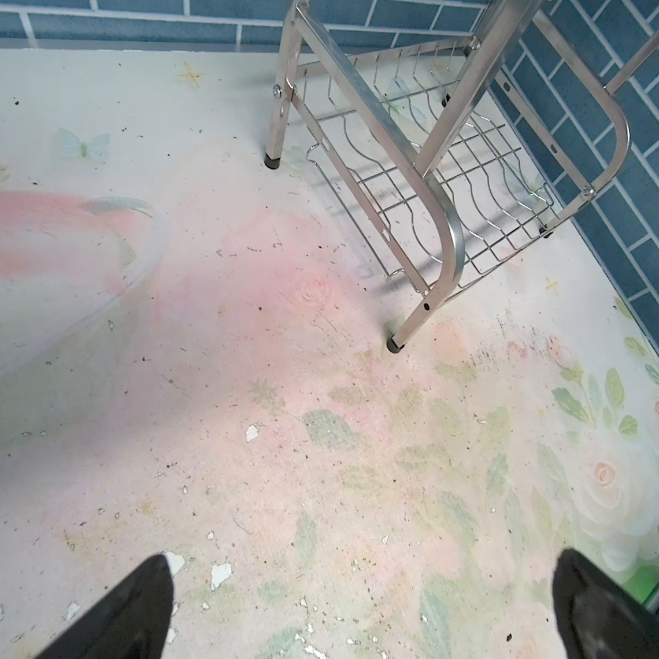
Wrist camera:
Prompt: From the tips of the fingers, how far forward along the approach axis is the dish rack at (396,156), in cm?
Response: 23.2 cm.

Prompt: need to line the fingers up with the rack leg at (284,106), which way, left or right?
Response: Left.

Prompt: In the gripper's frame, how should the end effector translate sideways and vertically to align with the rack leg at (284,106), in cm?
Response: Left 7.1 cm; up 10.4 cm.

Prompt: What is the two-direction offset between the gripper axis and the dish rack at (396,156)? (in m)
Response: Right 0.023 m; up 0.070 m.

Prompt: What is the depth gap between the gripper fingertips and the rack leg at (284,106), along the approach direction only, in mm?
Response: 342 mm.

